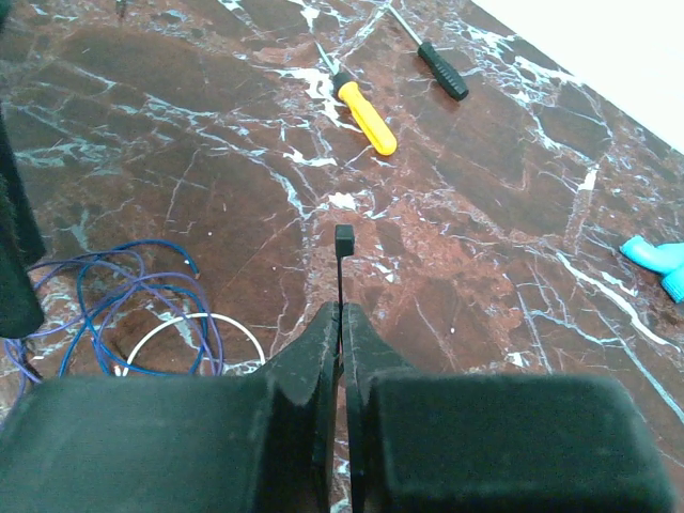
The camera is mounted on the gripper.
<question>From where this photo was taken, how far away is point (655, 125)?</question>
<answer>Its depth is about 497mm.</answer>
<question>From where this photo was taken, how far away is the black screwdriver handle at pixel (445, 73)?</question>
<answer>Its depth is about 414mm.</answer>
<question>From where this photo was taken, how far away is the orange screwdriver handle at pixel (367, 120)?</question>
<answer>Its depth is about 352mm.</answer>
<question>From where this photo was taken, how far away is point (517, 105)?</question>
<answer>Its depth is about 445mm.</answer>
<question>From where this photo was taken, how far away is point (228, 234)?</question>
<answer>Its depth is about 283mm.</answer>
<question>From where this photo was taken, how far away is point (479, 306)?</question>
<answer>Its depth is about 311mm.</answer>
